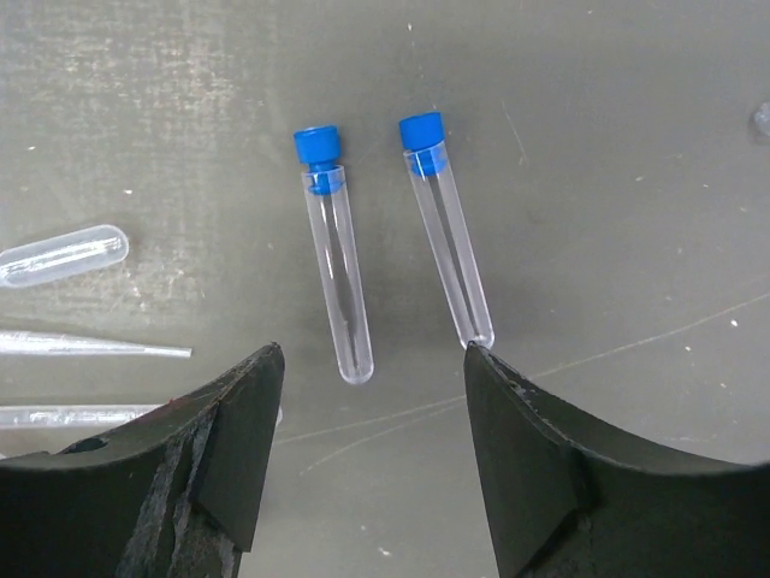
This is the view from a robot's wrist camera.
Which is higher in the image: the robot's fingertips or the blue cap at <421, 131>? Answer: The blue cap at <421, 131>
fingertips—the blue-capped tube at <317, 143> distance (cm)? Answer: About 7 centimeters
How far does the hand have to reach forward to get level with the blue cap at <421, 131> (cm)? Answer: About 4 centimeters
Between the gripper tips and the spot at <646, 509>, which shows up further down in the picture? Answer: The spot at <646, 509>
